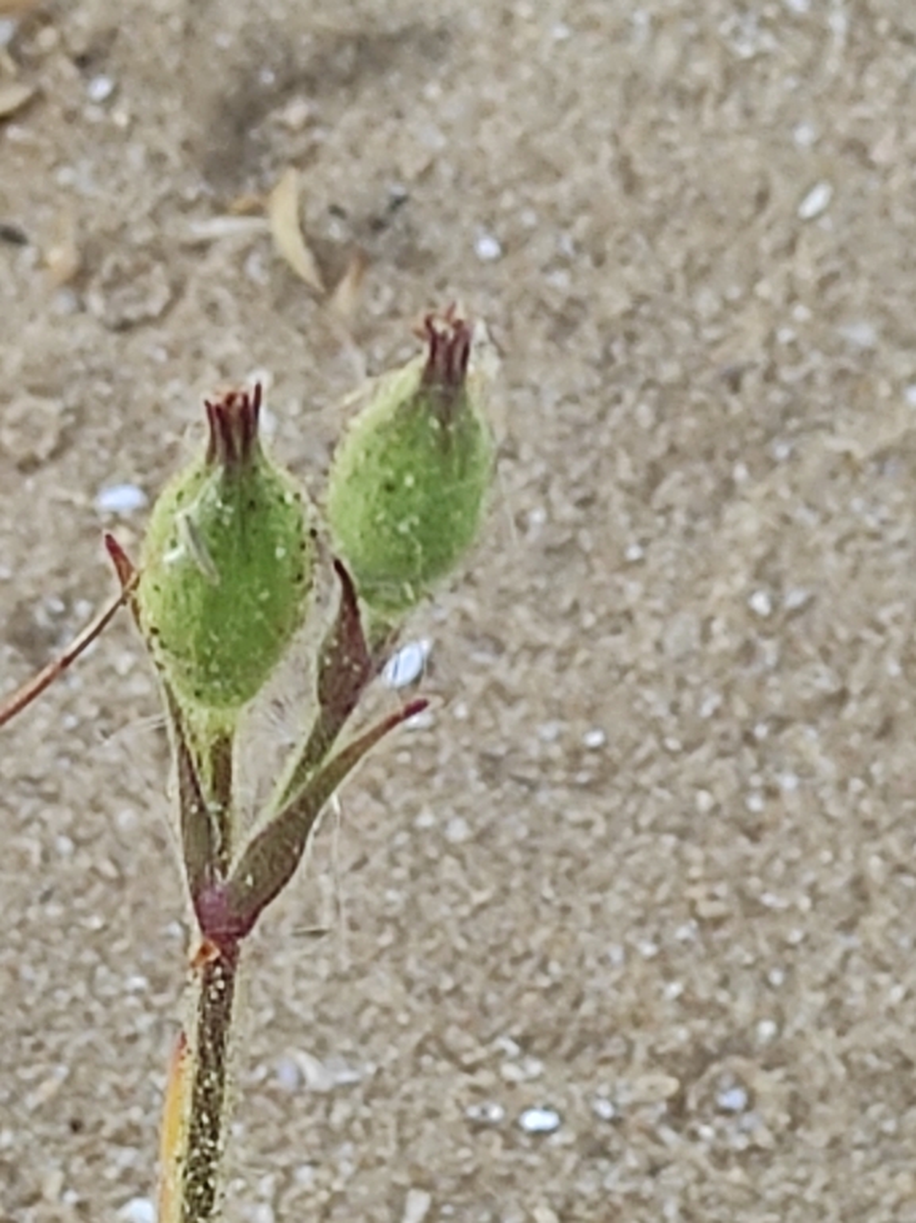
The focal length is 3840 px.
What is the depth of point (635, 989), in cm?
20.0
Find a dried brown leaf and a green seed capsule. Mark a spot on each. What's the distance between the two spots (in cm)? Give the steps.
Dried brown leaf: at (291, 230), depth ≈ 22.6 cm
Green seed capsule: at (226, 565), depth ≈ 13.4 cm
Difference across the image ≈ 2.1 cm
Depth difference = 22.6 - 13.4 = 9.2 cm
Straight-line distance = √(difference across the image² + depth difference²) = √(2.1² + 9.2²) = 9.4 cm
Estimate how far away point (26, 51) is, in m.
0.23
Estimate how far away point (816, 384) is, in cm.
22.2
